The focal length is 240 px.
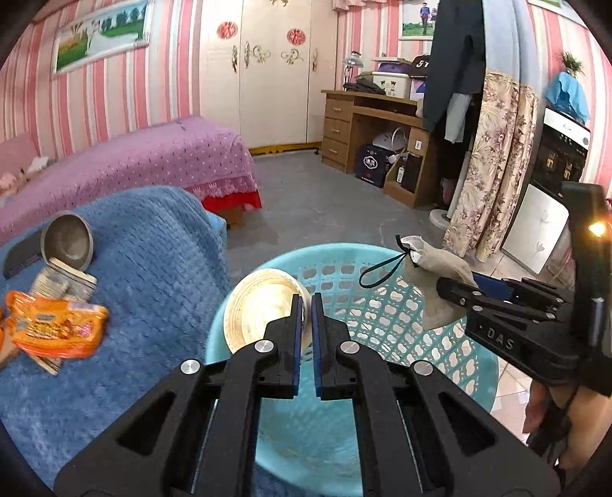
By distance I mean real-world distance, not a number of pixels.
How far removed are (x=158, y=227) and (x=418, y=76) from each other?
1978mm

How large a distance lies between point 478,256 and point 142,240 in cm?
133.5

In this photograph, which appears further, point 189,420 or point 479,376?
point 479,376

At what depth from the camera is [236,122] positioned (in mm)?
2091

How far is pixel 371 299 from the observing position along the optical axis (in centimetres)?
29.3

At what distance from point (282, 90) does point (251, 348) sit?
2657mm

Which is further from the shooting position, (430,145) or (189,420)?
(430,145)

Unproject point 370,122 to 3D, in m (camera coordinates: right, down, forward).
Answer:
(0.554, -1.034, 1.794)

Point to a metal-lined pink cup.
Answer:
(67, 241)

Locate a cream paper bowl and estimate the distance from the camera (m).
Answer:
(260, 306), 0.144 m

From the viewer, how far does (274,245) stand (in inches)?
43.92

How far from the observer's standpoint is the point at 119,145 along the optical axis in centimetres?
103.4

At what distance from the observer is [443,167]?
1405 mm

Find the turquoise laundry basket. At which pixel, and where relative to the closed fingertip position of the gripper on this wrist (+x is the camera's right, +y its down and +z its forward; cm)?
(386,317), offset (10.9, 6.6, 16.4)

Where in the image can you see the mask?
[436, 268]

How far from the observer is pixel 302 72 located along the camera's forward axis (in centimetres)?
210.9

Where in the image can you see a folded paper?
[65,281]

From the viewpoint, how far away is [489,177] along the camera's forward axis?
2.509 ft

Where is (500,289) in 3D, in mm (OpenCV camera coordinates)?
(167, 40, 149)

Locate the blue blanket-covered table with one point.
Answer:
(153,275)

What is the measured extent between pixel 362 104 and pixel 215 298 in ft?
6.314

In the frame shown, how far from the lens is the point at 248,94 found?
1.985m

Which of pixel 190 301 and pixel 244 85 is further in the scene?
pixel 244 85
